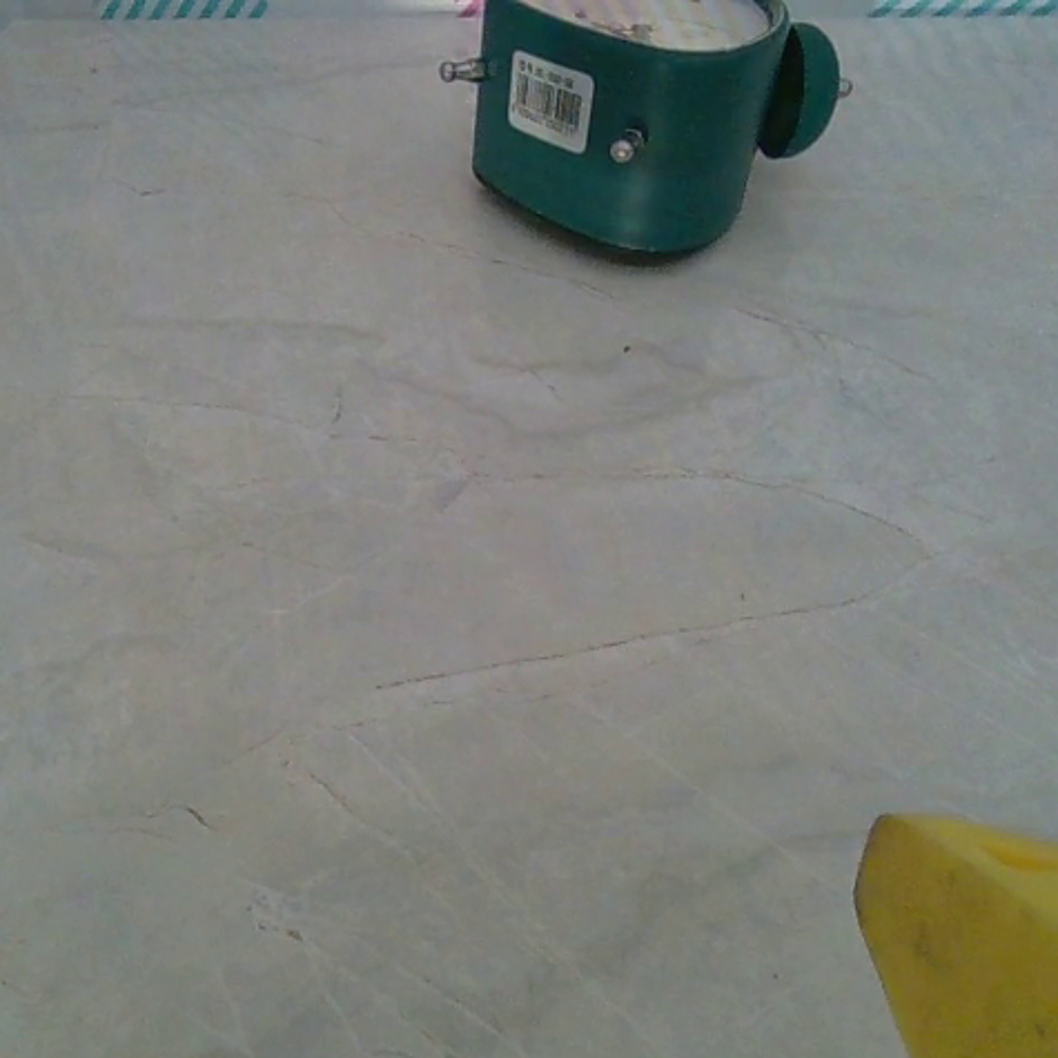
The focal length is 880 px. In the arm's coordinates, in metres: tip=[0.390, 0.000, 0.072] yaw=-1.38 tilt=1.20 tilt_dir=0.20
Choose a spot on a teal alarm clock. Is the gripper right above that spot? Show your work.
Teal alarm clock: at (635, 112)
Where the gripper would land: (427, 1009)
Gap right in the image ≈ 0.059 m
Gap up in the image ≈ 0.193 m
Image right, in the arm's axes = (cos(yaw), sin(yaw)) = (cos(-1.38), sin(-1.38)) = (0.190, -0.982)
Image up, in the arm's axes = (-sin(yaw), cos(yaw)) = (0.982, 0.190)
Move = gap right × image right + gap up × image up = 0.059 × (0.190, -0.982) + 0.193 × (0.982, 0.190) = (0.201, -0.021) m
Goal = tip + move = (0.390, 0.000) + (0.201, -0.021) = (0.591, -0.021) m
Distance to move = √(0.201² + (-0.021)²) = 0.202 m
Lined up (within 0.02 m)? 0.202 ≥ 0.02, so no
